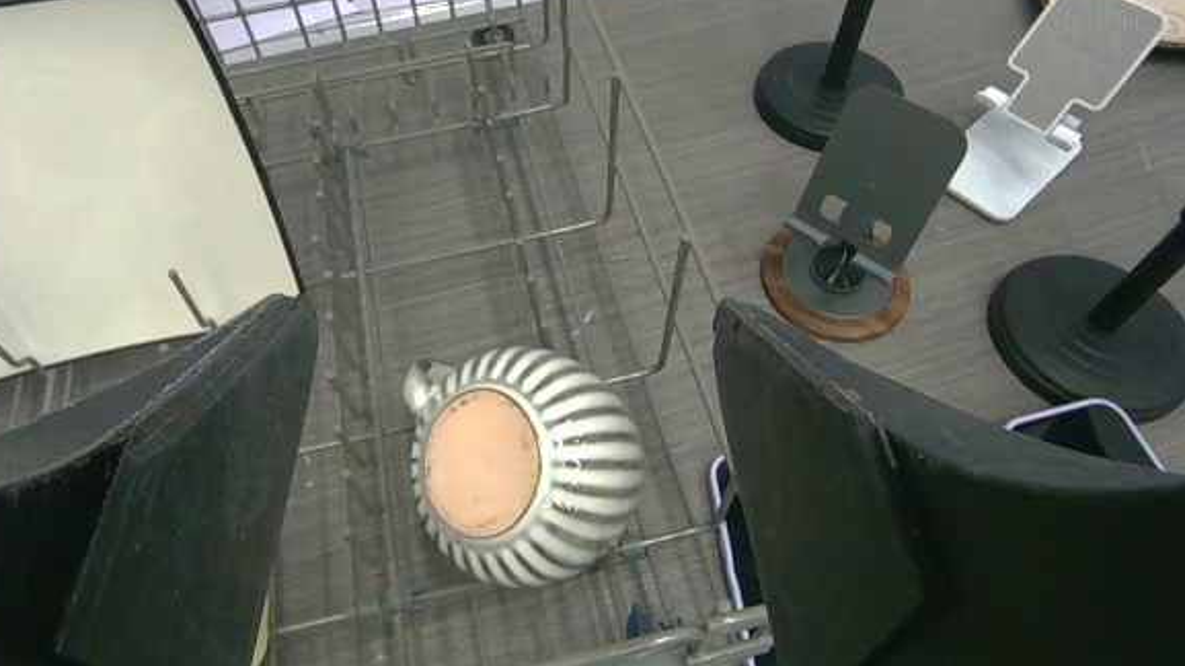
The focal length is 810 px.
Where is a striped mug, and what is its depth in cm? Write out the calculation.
Position in the image: (526, 457)
Edge pixels: (515, 347), (538, 584)
Apparent span = √((538 - 515)² + (584 - 347)²) = 238 px
Real span ≈ 9.6 cm
Distance = focal length · real span / apparent span = 810 · 9.6 / 238 = 32.7 cm
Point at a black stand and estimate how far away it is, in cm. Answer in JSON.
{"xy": [1079, 325], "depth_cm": 47.2}
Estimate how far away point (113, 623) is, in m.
0.075
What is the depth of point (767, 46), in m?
0.664
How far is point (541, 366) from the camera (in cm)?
34.3
